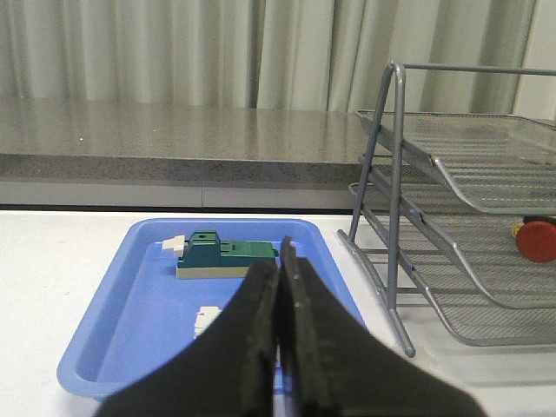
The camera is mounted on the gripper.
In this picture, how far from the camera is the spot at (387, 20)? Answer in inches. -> 45.3
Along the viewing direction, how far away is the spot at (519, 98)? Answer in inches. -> 47.9
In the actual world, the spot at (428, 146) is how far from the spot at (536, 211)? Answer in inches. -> 9.9
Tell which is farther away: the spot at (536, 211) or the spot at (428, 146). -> spot at (428, 146)
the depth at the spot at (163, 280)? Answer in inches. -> 20.1
